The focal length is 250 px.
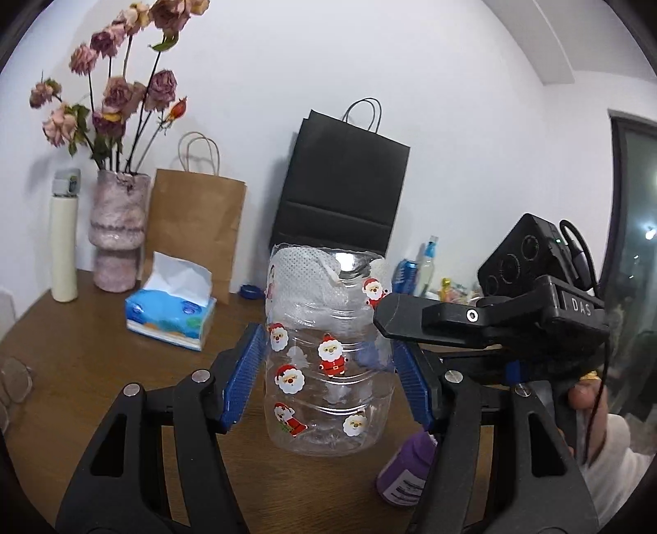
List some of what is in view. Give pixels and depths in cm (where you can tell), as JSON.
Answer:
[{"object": "brown table", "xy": [103, 362]}, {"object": "blue tissue box", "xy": [171, 312], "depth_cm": 31.8}, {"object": "purple bottle", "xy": [407, 468], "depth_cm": 15.7}, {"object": "cup", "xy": [329, 357], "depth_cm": 10.0}, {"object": "cream flask", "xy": [64, 242]}]

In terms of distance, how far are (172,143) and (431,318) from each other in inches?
22.98

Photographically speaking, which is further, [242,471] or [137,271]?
[137,271]

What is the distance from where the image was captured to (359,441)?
9.8 cm

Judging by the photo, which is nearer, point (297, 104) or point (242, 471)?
point (242, 471)

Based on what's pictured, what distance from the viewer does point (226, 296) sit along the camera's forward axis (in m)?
0.52

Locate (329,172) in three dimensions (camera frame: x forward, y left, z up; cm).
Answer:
(49.0, -0.6, 17.9)

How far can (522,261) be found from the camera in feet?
0.46

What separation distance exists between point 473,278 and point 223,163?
1.07m

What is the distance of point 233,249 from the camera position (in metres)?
0.51

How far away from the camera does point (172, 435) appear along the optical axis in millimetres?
180

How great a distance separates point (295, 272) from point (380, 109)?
67.9 centimetres

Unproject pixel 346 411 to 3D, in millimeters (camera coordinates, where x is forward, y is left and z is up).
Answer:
(101, -9, -68)

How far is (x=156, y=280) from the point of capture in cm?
35.6

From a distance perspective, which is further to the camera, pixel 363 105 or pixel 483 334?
pixel 363 105

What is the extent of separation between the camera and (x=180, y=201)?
44.4 centimetres

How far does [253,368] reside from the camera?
0.09 metres

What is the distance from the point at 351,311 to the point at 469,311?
5.0cm
